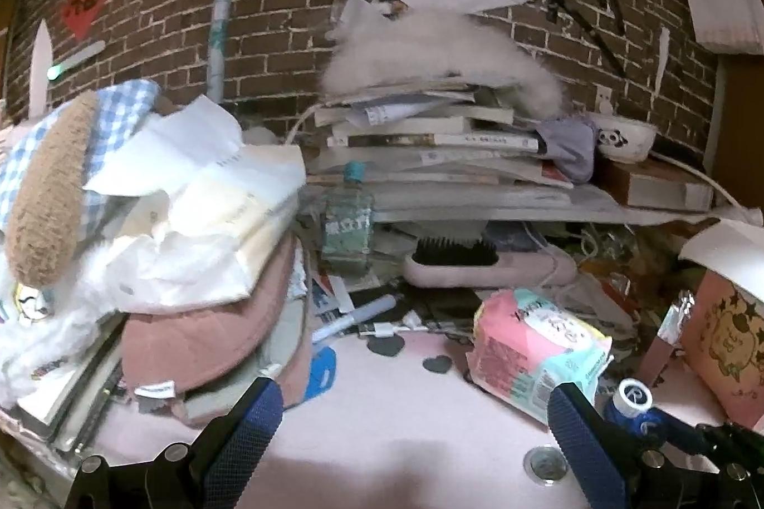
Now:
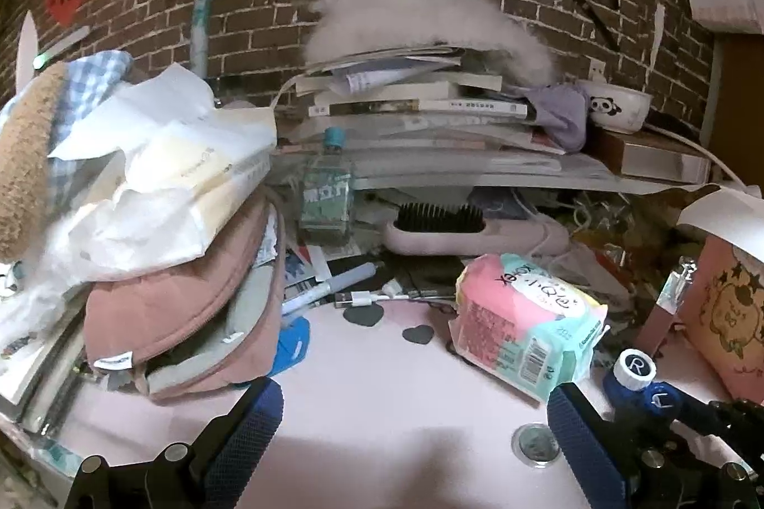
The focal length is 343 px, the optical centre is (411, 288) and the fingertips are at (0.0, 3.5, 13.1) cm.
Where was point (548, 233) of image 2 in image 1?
[557, 264]
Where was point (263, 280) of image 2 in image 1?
[295, 315]
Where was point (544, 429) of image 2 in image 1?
[553, 451]
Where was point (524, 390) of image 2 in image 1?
[535, 416]
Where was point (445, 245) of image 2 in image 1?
[461, 278]
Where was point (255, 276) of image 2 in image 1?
[287, 310]
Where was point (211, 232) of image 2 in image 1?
[254, 275]
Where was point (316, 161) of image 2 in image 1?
[337, 193]
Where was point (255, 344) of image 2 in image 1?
[291, 375]
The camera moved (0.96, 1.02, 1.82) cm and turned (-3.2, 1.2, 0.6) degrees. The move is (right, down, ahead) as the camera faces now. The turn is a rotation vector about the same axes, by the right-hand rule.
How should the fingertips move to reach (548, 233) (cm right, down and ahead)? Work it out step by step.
Same point in image 1: (557, 264)
Lens distortion: too large to triangulate
Depth by eye ≈ 32.9 cm
Right of the camera ≈ 14.0 cm
Down from the camera ≈ -5.7 cm
From the fingertips = (right, down, depth) - fingertips = (14.0, -5.7, 32.9) - (0.0, 3.5, 13.1) = (14.0, -9.2, 19.8) cm
If I closed now, would that point be between the fingertips? no
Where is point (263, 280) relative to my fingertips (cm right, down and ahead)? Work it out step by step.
Same point in image 1: (295, 315)
Lens distortion: too large to triangulate
Depth by eye ≈ 18.9 cm
Right of the camera ≈ -8.7 cm
Down from the camera ≈ -0.5 cm
From the fingertips = (right, down, depth) - fingertips = (-8.7, -0.5, 18.9) - (0.0, 3.5, 13.1) = (-8.7, -4.0, 5.8) cm
If I closed now, would that point be between the fingertips? no
